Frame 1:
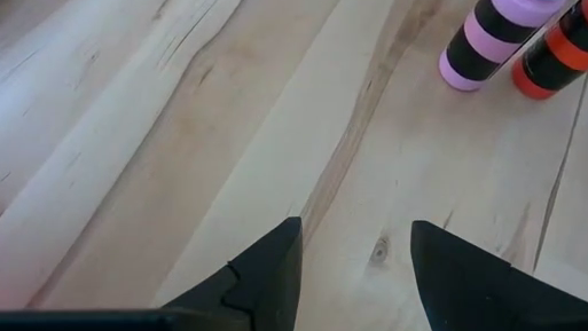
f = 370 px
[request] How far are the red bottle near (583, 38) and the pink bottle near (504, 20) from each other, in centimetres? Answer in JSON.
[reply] {"answer_cm": 5.0}
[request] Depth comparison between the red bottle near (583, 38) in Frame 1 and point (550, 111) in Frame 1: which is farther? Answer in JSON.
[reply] {"answer": "point (550, 111) in Frame 1"}
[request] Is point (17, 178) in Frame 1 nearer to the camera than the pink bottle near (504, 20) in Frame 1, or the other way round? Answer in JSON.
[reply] {"answer": "pink bottle near (504, 20) in Frame 1"}
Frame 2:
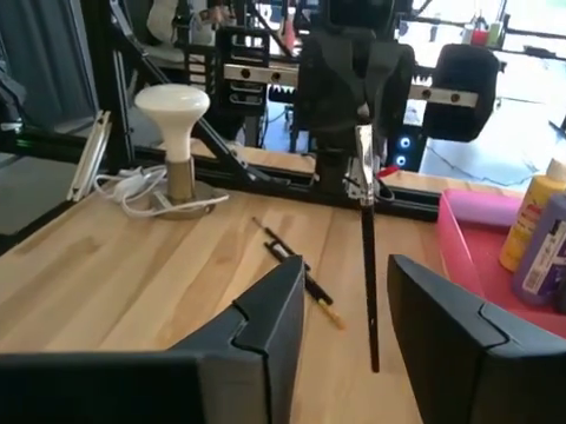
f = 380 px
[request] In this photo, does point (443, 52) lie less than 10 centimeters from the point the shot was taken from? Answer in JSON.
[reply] {"answer": false}
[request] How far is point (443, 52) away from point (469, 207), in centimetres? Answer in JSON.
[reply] {"answer_cm": 37.8}
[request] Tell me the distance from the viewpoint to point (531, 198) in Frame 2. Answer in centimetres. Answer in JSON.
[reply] {"answer_cm": 44.7}
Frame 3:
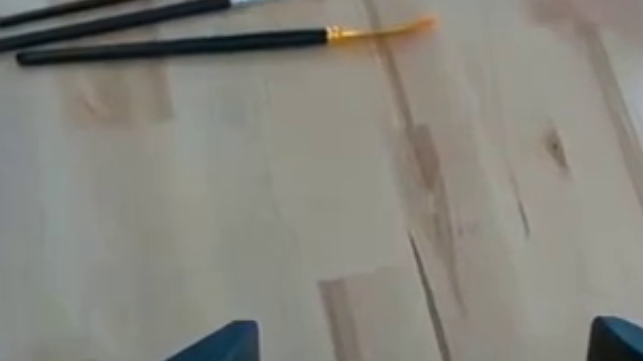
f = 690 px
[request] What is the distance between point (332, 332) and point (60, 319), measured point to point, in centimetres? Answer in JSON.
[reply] {"answer_cm": 10.1}
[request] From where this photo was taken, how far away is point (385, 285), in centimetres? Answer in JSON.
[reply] {"answer_cm": 28.6}
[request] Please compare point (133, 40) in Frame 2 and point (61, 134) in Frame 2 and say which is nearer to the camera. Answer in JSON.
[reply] {"answer": "point (133, 40) in Frame 2"}
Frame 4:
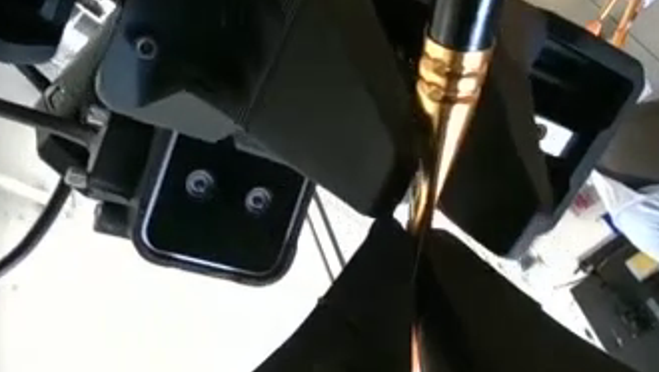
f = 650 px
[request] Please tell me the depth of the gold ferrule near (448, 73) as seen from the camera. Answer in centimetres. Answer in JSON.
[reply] {"answer_cm": 8.1}
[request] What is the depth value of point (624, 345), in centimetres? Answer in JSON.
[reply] {"answer_cm": 287.2}
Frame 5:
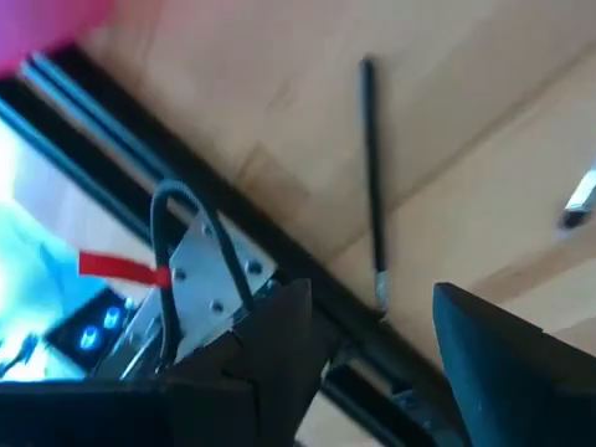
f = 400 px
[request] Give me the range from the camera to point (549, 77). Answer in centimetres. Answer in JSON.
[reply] {"answer_cm": 13.2}
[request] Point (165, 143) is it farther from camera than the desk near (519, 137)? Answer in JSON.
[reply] {"answer": true}
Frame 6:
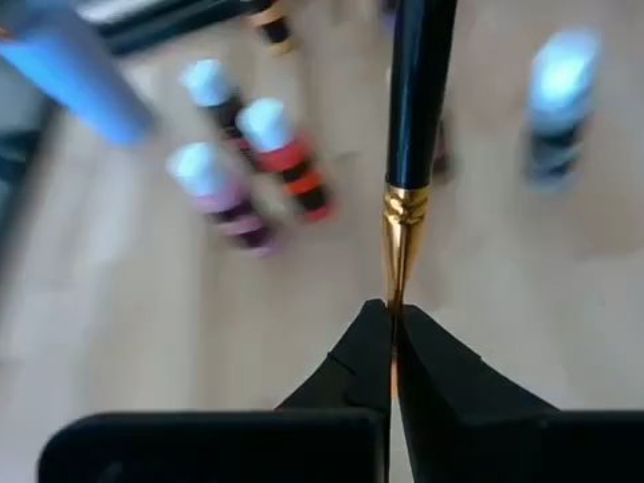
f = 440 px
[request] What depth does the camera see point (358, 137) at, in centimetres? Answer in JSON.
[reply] {"answer_cm": 37.2}
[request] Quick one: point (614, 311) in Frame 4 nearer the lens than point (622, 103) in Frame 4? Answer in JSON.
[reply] {"answer": false}
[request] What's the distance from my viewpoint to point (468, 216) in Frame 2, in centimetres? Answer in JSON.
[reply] {"answer_cm": 56.7}
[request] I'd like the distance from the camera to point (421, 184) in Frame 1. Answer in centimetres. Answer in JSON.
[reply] {"answer_cm": 20.9}
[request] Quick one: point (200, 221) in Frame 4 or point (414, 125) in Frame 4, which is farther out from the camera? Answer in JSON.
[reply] {"answer": "point (200, 221) in Frame 4"}
